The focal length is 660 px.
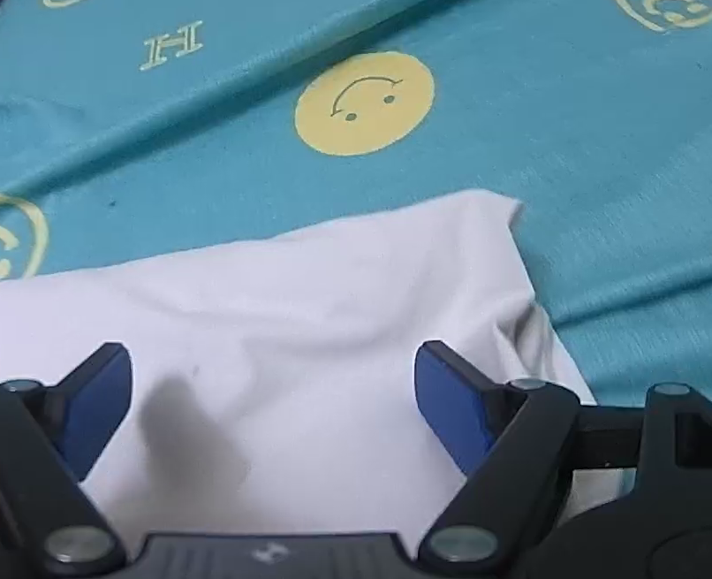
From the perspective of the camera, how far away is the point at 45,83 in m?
0.39

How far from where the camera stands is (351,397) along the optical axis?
0.533 ft

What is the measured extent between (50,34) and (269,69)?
260mm

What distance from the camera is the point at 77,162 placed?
0.30 meters

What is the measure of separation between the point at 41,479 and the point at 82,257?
231mm

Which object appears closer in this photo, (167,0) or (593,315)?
(593,315)

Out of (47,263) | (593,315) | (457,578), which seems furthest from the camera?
(47,263)

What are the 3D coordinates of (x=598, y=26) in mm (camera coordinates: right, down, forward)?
(131, -132, 308)

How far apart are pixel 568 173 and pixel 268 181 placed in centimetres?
12.5

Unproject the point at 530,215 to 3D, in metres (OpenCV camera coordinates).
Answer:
(0.064, -0.026, 0.232)

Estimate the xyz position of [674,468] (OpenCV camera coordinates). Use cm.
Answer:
(3.9, 2.3, 7.2)

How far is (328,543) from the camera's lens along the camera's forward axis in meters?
0.06

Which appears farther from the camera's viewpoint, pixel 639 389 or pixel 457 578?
pixel 639 389

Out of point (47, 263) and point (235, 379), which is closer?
point (235, 379)

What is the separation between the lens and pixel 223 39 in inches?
14.49

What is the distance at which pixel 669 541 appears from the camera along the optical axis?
0.193 feet

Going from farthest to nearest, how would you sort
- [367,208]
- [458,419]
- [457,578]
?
[367,208], [458,419], [457,578]

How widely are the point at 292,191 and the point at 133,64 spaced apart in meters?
0.18

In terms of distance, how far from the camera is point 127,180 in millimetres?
300

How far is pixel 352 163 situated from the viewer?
0.891 ft

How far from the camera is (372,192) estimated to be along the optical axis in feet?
0.85

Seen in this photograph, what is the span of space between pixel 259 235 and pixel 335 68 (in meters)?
0.11

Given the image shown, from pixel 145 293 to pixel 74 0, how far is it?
420 mm
